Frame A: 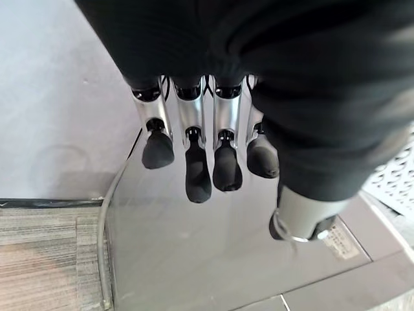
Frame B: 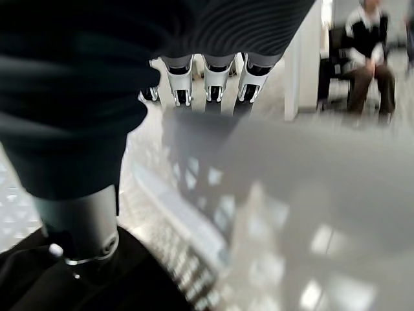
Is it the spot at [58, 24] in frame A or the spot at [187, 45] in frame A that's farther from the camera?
The spot at [58, 24] in frame A.
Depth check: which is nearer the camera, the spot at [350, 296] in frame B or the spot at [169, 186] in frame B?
The spot at [350, 296] in frame B.
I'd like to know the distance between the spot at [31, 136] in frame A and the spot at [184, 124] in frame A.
~56.7 centimetres.
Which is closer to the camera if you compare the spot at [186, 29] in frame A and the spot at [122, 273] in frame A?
The spot at [186, 29] in frame A.
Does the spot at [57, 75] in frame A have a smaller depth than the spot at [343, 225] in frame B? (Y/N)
N.
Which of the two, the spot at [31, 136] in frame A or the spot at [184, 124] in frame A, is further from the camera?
The spot at [31, 136] in frame A.
